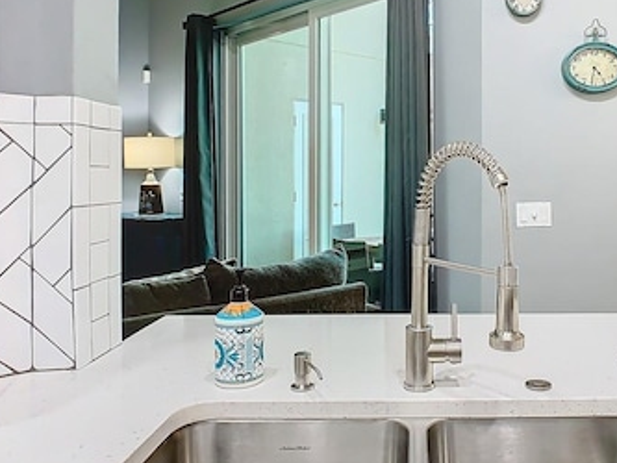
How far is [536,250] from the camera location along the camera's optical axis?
7.51 feet

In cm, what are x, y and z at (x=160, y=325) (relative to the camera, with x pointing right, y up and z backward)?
(-32, -21, -143)

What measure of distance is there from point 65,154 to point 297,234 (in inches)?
119

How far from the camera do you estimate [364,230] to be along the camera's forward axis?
3648mm

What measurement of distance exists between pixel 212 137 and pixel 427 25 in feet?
7.29

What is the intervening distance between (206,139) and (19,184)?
334 cm

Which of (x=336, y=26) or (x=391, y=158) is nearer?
(x=391, y=158)

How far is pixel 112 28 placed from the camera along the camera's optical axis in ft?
3.90

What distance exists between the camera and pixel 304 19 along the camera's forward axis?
375 centimetres

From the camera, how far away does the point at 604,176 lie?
222 centimetres

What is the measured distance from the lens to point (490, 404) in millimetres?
890

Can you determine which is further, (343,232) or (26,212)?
(343,232)

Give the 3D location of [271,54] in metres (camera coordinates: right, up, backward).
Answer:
(-0.25, 1.29, -4.20)

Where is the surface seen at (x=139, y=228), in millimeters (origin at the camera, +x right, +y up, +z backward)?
(-1220, 42, -4663)

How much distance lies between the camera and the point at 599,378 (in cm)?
93

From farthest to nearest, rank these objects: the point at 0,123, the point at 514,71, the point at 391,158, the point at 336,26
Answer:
the point at 336,26 → the point at 391,158 → the point at 514,71 → the point at 0,123

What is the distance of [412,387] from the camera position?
94 cm

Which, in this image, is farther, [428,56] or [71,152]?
[428,56]

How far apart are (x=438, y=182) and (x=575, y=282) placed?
75 centimetres

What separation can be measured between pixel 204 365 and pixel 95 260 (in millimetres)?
280

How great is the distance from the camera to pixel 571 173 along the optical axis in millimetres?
2247

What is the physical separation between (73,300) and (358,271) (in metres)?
2.56

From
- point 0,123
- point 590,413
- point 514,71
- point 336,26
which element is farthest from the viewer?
point 336,26
